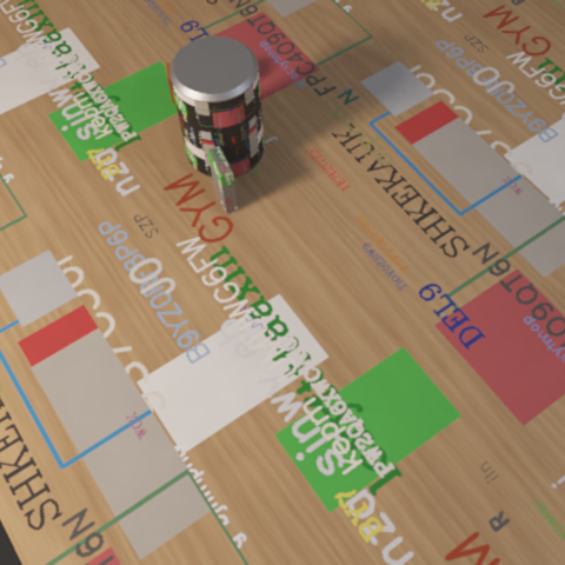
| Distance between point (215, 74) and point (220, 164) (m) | 0.073 meters |
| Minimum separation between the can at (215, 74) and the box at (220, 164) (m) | 0.004 meters |
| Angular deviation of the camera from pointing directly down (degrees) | 29 degrees |
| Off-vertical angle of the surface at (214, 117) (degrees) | 0 degrees |
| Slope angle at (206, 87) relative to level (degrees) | 1 degree |
